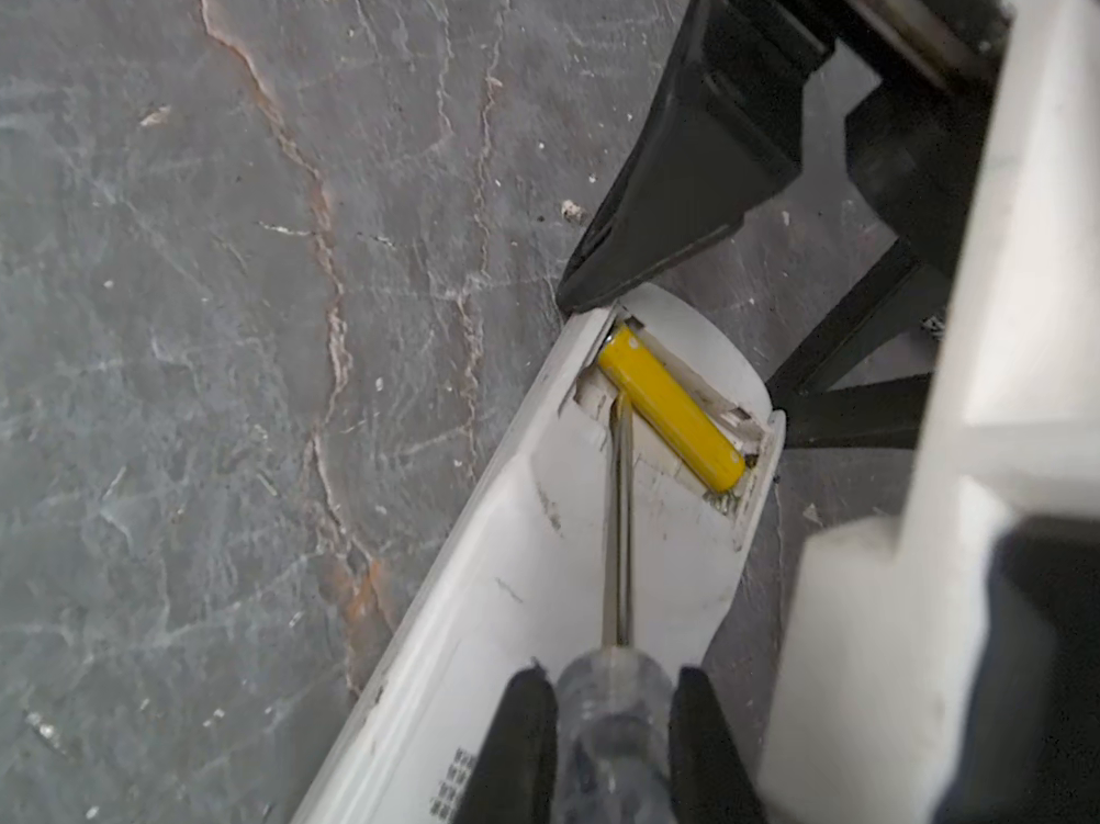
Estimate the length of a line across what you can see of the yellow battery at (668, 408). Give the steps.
Actual size ≈ 4.0 cm
Edge pixels: (607, 339), (735, 484)
Apparent size = √((735 - 607)² + (484 - 339)²) = 193 px
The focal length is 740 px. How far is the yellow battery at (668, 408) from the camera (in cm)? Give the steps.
Depth = focal length · actual size / apparent size = 740 · 4.0 / 193 = 15.3 cm
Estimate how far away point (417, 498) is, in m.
0.146
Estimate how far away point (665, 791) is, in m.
0.073
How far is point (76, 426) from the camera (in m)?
0.123
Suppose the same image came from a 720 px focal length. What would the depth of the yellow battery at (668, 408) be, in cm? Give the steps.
Depth = focal length · actual size / apparent size = 720 · 4.0 / 193 = 14.9 cm
